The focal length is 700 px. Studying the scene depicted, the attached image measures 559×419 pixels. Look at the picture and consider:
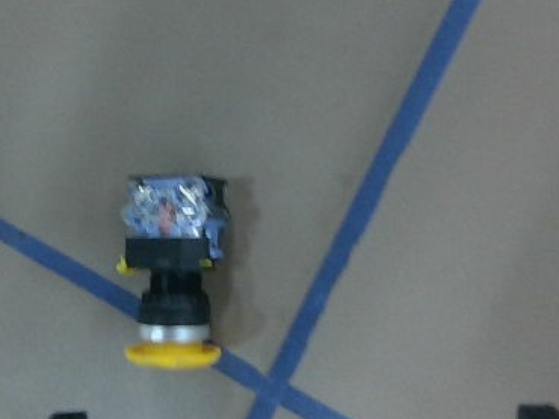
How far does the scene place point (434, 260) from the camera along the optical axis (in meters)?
0.270

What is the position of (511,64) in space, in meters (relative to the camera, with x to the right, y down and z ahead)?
(0.085, -0.053, 0.260)

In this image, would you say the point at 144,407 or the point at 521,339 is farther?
the point at 144,407

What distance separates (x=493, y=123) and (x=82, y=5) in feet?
0.610

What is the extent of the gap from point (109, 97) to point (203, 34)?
0.170 feet

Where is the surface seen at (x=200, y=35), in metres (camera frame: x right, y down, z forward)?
(-0.034, -0.074, 0.295)

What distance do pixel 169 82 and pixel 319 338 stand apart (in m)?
0.124

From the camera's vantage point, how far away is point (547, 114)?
25.7cm

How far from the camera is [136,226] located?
27.4 cm

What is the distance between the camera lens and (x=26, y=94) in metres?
0.321

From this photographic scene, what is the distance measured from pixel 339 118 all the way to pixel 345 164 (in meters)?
0.018

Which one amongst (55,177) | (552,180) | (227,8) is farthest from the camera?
(55,177)

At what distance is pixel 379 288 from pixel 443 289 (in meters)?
0.024

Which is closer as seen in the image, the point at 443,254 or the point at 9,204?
the point at 443,254

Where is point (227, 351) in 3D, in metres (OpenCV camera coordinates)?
(-0.022, 0.059, 0.295)

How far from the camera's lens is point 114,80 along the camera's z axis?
1.009 feet

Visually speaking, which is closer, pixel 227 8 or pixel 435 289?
pixel 435 289

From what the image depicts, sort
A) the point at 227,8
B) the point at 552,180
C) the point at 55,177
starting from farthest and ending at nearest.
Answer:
1. the point at 55,177
2. the point at 227,8
3. the point at 552,180

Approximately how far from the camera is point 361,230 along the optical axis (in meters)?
0.277

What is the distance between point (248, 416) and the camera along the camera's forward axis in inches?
11.54

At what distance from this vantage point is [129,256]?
10.76 inches

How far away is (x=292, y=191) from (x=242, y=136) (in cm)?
3.1

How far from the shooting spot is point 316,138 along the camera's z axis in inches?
11.10
